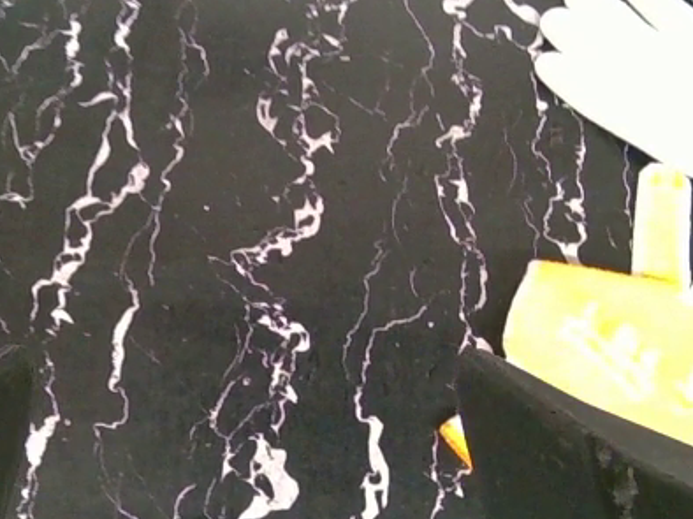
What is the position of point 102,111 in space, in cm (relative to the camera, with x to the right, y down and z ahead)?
(-15.4, -9.4, 42.3)

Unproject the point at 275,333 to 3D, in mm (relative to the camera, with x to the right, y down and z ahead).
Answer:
(-40, 41, 379)

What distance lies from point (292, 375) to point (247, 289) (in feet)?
0.182

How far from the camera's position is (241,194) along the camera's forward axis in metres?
0.409

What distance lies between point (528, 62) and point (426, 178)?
0.353 feet

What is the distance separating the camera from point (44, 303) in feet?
1.228

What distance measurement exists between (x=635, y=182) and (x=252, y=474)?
278mm

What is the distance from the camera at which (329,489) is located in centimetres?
35.1

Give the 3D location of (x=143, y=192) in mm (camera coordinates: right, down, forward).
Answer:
(-122, -40, 404)

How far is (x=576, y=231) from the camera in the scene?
1.364ft

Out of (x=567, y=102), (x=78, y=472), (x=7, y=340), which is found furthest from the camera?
(x=567, y=102)

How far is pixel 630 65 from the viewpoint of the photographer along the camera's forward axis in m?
0.452

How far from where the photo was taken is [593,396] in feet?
1.169

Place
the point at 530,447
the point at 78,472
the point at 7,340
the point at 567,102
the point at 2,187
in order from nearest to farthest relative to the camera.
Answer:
the point at 530,447 < the point at 78,472 < the point at 7,340 < the point at 2,187 < the point at 567,102

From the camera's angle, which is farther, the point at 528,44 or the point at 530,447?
the point at 528,44

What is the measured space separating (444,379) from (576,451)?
0.919ft

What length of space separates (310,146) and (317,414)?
0.531 ft

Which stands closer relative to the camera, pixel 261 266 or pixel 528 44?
pixel 261 266

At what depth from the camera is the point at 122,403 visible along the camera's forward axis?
35.7 centimetres

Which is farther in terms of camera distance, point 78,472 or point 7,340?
point 7,340

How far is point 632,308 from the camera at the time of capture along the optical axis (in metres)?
0.378

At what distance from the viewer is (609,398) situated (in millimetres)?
357

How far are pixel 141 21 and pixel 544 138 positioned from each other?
0.269 metres
